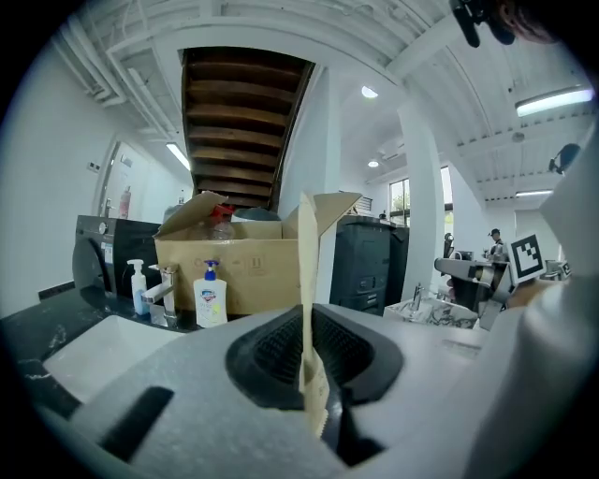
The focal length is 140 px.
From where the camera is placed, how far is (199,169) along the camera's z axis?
5.274ft

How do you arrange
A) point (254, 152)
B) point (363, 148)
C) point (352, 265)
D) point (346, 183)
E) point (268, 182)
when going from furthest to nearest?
point (346, 183) → point (363, 148) → point (268, 182) → point (254, 152) → point (352, 265)

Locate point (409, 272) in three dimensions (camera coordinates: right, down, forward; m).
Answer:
(0.905, 0.293, 1.011)

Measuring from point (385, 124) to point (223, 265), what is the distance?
511.2cm

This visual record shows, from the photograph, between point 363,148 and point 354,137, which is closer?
point 354,137

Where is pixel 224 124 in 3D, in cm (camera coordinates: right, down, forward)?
(-90.5, -131.6, 125.1)

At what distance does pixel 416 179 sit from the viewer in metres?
0.976

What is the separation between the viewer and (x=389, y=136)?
3566 millimetres

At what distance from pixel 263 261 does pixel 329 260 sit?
454mm

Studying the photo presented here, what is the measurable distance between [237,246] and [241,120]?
1.631 m

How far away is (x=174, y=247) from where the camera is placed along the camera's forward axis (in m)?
0.346

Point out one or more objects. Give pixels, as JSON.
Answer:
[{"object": "packet", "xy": [307, 282]}]

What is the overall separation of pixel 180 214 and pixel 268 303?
0.415 metres

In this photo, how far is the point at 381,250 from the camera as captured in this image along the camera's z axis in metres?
1.029

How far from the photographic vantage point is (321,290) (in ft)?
2.522

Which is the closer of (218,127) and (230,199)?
(218,127)

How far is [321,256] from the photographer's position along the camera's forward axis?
30.00 inches

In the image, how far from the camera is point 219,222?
28.27 inches
